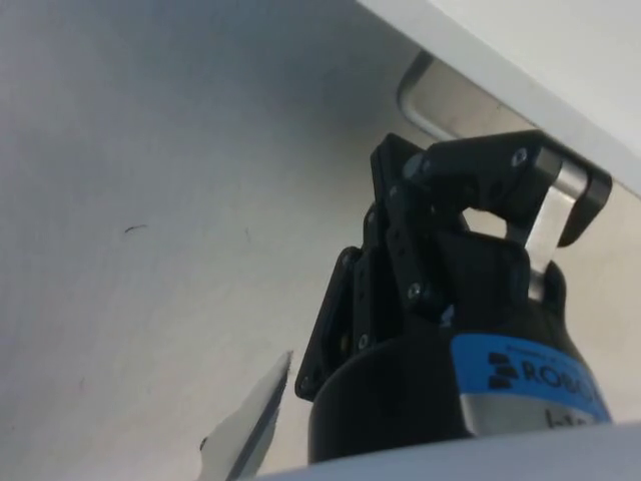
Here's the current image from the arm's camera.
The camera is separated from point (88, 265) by 0.436 m.
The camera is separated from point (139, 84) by 0.407 m.
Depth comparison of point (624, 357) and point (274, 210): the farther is point (624, 357).
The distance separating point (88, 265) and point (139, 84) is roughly 0.132 m.
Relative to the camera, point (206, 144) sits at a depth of 0.426 m.
